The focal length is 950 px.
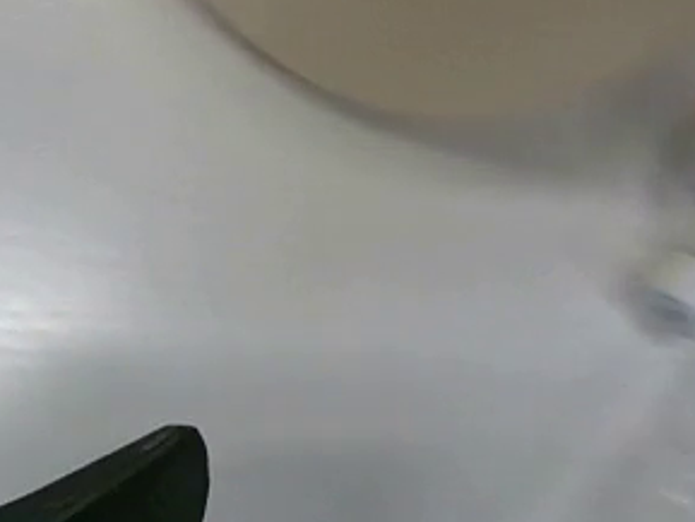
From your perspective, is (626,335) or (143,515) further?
(626,335)

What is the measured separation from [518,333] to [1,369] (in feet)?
0.568

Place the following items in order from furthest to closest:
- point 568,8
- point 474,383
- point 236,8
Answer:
point 474,383 > point 236,8 > point 568,8

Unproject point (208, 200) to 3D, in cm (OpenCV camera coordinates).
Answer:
(-4.4, -1.9, 32.0)

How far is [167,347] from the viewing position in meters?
0.311

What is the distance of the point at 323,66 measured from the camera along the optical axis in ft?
0.991

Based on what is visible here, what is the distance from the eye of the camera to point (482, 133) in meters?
0.351

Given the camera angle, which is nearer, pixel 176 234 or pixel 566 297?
pixel 176 234

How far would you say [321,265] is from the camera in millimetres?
329

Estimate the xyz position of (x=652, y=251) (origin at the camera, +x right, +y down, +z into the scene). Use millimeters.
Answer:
(122, -4, 368)

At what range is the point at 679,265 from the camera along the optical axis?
0.320 meters

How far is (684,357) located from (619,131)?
0.311 feet

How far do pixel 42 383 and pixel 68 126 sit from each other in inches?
3.12

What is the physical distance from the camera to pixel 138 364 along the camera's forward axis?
0.308 metres

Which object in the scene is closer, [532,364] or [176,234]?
[176,234]

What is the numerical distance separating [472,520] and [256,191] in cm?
13.9

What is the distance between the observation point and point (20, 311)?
30.0 cm

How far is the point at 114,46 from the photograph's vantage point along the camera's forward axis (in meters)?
0.316

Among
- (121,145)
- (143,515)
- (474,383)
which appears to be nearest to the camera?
(143,515)

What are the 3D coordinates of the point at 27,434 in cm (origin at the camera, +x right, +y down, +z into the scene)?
(-9.5, 5.3, 29.7)

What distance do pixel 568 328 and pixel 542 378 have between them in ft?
0.074

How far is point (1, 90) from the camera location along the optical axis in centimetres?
30.6

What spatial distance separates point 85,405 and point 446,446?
12.1 centimetres
